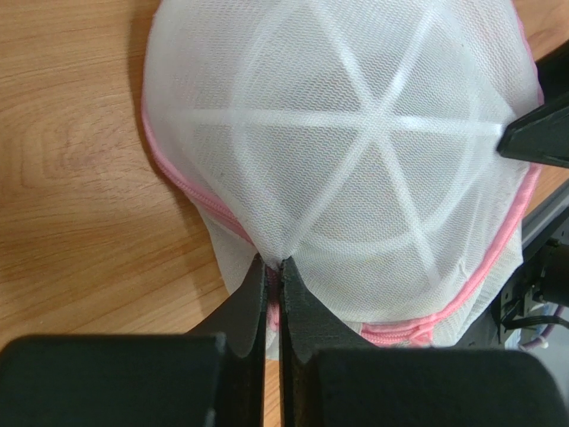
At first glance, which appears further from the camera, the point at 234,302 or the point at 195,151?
the point at 195,151

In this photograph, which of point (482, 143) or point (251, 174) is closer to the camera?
point (251, 174)

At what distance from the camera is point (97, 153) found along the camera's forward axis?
0.410 ft

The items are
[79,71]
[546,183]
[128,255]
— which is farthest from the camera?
[546,183]

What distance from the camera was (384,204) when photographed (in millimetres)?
137

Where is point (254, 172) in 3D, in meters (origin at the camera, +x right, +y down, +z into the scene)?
(-0.010, -0.013, 0.125)

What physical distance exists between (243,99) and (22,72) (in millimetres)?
64

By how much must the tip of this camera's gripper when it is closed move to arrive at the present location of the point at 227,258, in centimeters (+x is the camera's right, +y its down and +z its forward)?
(-1.9, -0.2, 0.8)

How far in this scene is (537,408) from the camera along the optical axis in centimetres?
3.0

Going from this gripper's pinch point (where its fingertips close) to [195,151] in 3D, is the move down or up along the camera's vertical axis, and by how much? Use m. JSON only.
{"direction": "up", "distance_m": 0.041}

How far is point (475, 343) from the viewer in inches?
13.52

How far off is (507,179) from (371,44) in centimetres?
8.8

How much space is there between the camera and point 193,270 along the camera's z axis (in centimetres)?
15.6

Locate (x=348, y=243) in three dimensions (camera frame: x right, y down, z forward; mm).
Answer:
(23, 11, 137)

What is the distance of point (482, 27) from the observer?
5.75 inches

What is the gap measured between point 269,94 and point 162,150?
0.140ft

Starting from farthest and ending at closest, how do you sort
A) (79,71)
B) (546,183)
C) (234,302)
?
(546,183) → (79,71) → (234,302)

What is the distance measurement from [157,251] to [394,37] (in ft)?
0.368

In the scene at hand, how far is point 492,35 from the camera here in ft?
0.489

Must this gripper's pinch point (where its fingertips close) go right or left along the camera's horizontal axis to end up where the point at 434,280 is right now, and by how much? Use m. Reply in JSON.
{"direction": "right", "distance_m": 0.063}

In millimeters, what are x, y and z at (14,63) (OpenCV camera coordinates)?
(-77, -43, 107)

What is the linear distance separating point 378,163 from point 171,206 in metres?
0.077

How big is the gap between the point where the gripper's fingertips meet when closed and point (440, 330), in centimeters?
7.9

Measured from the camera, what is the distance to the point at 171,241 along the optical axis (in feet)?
0.484

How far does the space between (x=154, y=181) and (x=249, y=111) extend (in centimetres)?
4.6

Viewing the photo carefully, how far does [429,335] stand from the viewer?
0.163 meters

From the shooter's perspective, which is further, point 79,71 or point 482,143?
point 482,143
